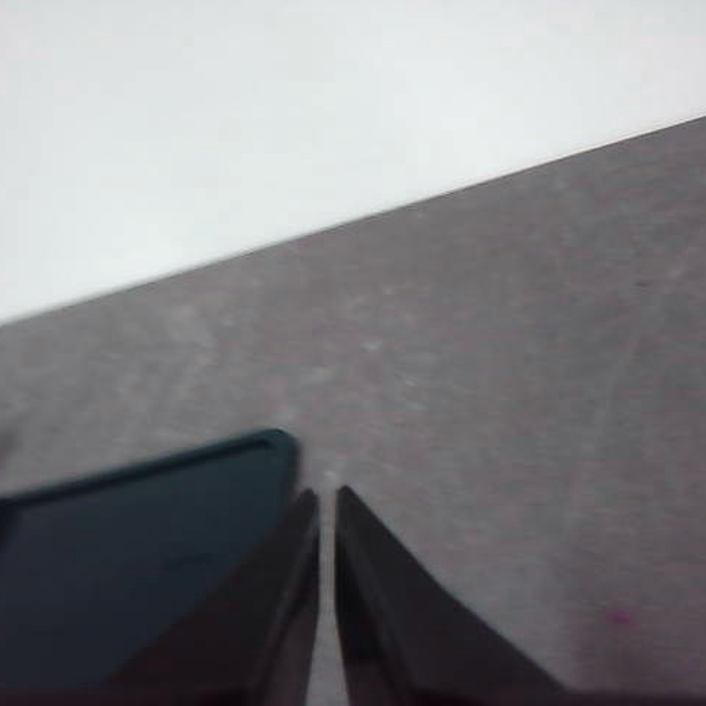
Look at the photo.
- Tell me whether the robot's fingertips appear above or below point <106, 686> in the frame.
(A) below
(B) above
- B
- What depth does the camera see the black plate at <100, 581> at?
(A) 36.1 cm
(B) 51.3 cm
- A
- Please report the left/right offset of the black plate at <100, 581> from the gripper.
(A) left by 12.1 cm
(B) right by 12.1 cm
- A
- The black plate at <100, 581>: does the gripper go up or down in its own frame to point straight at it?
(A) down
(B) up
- A
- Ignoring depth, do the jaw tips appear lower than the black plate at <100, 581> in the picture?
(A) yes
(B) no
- B
